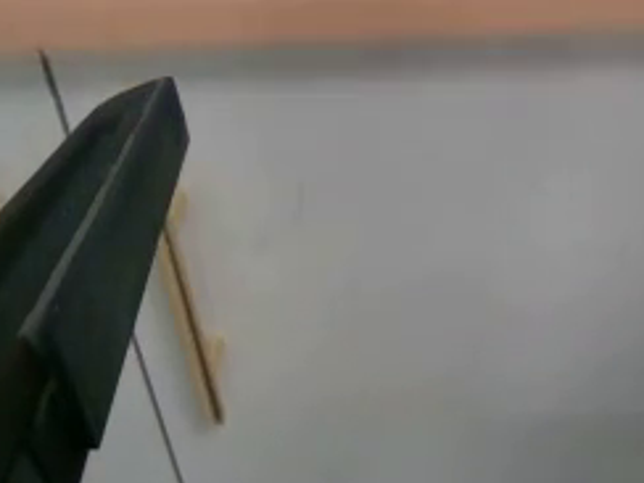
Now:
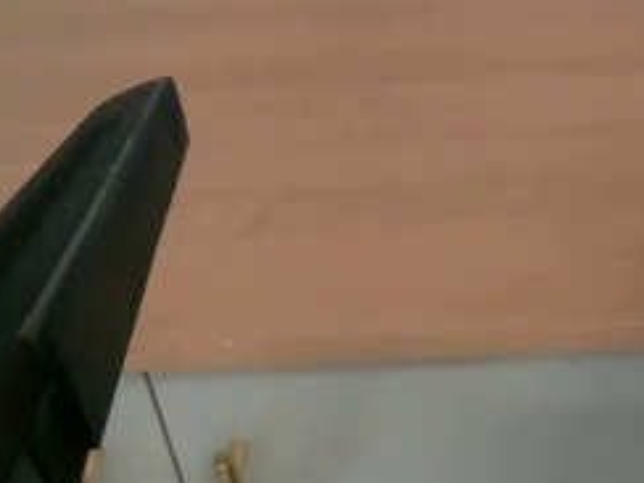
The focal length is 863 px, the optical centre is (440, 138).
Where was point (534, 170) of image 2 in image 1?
out of view
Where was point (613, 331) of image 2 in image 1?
out of view
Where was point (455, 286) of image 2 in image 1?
out of view
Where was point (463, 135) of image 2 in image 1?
out of view
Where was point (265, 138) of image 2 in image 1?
out of view
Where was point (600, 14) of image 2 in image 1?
out of view
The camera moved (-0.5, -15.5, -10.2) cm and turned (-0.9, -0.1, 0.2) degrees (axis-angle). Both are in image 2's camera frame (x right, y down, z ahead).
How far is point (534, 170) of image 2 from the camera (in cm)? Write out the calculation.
Match in image 1: out of view, so can't triangulate
Estimated depth ≈ 52.6 cm
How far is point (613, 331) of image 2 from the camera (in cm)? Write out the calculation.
Match in image 1: out of view, so can't triangulate
Estimated depth ≈ 41.8 cm
